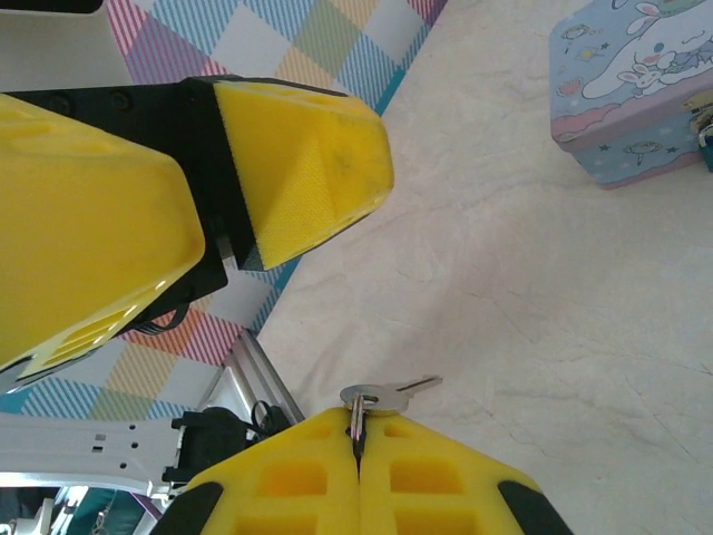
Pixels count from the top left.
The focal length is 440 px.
The depth of the desk at (501, 290) is 0.391m.
The distance from the camera to the tin at (630, 84) is 0.287m.
The tin at (630, 84) and point (400, 353) sit about 0.300m from each other.
Point (594, 454) sits 0.285m from the camera.
The camera sees point (358, 54) at a depth of 0.707m.
